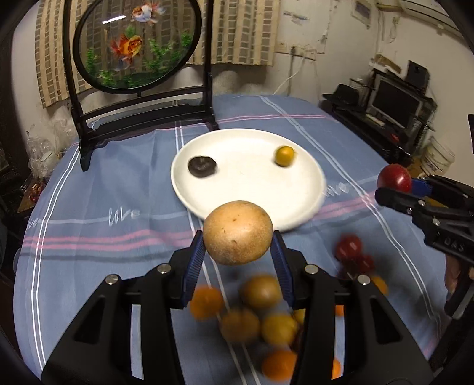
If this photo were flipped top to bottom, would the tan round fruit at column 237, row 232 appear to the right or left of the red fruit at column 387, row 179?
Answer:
left
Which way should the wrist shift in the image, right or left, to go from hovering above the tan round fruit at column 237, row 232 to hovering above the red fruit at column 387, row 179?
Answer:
right
